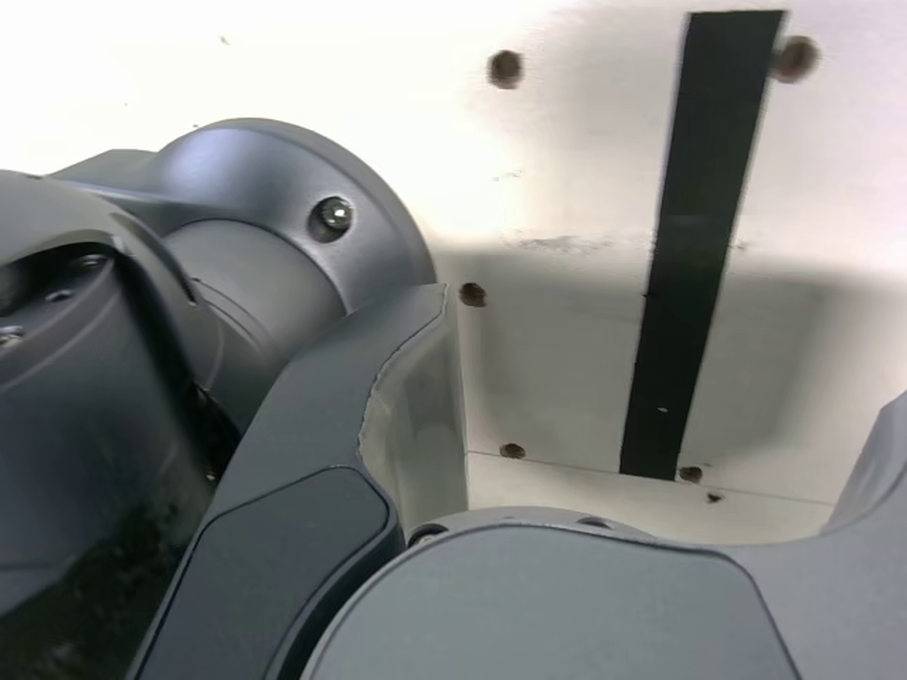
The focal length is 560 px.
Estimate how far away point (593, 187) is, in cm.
14.9
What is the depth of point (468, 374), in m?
0.199
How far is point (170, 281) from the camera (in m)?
0.107
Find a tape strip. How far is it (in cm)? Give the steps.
Location: (696, 240)
Edge pixels: (656, 231), (729, 248)
Span in pixels = sqrt((729 - 656)^2 + (248 - 231)^2) = 75 px
Actual span ≈ 2.0 cm
Depth = focal length * actual span / span in pixels = 560 * 2.0 / 75 = 14.9 cm
